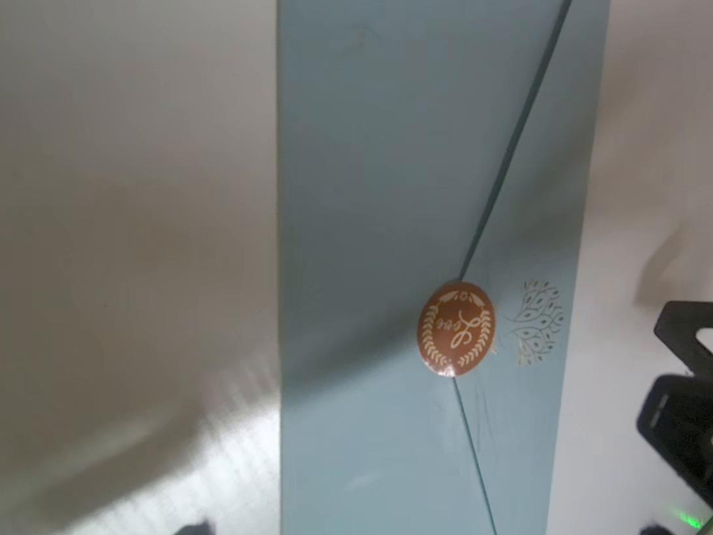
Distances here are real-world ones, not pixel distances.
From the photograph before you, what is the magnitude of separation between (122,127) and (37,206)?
22 millimetres

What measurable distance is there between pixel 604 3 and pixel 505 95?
0.175 ft

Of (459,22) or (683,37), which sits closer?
(459,22)

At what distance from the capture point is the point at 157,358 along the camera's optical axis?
11.2cm

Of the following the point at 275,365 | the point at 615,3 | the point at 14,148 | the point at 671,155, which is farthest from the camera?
the point at 671,155

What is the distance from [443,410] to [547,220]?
0.073 m

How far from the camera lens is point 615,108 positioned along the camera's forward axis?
0.503 ft

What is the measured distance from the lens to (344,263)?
0.407 ft

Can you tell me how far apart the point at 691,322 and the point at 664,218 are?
4.4cm

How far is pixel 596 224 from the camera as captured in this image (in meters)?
0.158

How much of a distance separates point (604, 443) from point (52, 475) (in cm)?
19.8

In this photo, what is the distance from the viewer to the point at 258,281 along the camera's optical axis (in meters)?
0.117

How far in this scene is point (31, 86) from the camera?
0.321 ft

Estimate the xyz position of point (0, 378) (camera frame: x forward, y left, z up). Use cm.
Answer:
(10.2, 7.3, -2.2)

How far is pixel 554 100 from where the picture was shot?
0.142 m

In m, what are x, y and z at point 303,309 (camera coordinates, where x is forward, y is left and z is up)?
(0.122, 0.013, -0.011)

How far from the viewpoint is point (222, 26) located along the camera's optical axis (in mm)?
107

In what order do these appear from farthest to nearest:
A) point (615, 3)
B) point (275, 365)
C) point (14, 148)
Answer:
point (615, 3)
point (275, 365)
point (14, 148)

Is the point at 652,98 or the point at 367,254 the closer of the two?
the point at 367,254

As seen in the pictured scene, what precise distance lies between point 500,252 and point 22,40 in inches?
4.92

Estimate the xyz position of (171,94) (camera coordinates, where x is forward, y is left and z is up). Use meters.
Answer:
(0.106, 0.039, 0.035)

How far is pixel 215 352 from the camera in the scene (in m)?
0.116

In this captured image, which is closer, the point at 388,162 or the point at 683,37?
the point at 388,162
